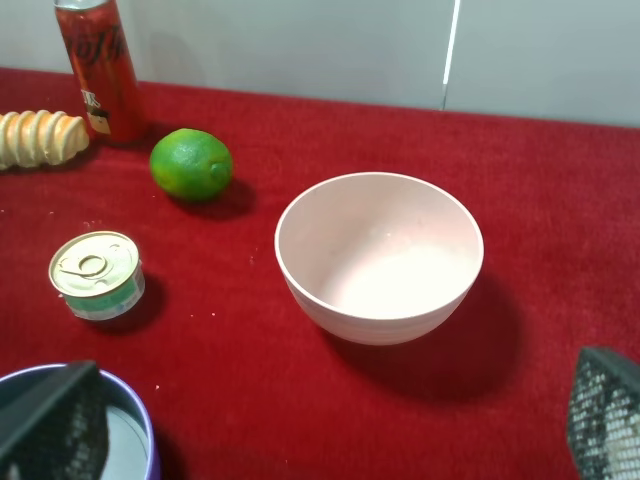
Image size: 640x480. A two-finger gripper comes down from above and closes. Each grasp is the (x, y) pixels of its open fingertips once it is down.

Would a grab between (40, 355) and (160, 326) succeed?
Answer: No

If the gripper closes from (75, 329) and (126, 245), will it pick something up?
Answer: Yes

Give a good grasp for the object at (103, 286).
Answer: [[46, 306], [156, 265]]

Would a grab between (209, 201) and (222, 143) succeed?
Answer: Yes

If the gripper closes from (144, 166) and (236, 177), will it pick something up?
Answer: Yes

